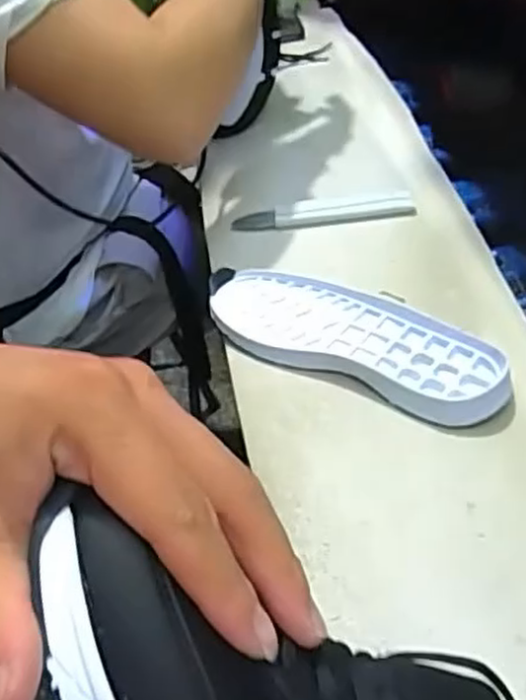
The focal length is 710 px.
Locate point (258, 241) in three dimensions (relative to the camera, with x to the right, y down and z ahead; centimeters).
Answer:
(-0.4, -10.2, 67.1)

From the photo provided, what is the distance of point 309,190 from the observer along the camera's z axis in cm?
71.4

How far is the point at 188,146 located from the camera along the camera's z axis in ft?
1.88

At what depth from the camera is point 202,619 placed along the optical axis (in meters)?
0.21

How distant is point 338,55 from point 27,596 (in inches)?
34.13

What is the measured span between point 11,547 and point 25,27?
427 millimetres

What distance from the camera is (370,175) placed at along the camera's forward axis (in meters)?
0.71

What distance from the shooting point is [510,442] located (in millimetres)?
466

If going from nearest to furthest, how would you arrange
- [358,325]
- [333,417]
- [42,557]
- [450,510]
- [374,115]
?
[42,557], [450,510], [333,417], [358,325], [374,115]

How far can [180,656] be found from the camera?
0.20 metres

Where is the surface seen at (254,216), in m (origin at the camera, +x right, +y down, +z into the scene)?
(-0.008, -0.125, 0.672)

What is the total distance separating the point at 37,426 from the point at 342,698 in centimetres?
13.0

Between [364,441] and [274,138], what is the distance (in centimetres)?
45.1

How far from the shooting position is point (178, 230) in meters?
0.89

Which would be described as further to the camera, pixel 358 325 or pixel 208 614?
pixel 358 325

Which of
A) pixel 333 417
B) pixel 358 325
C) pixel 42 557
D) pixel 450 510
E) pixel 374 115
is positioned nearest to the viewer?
pixel 42 557

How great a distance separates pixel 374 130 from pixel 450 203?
0.17m

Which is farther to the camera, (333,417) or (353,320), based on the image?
(353,320)

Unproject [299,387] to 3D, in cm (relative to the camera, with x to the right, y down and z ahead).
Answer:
(2.7, 2.8, 52.4)

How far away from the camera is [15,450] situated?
20.7 cm

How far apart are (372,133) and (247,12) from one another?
0.26 m

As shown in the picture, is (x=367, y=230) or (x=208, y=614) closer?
(x=208, y=614)

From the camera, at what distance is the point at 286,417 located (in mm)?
498
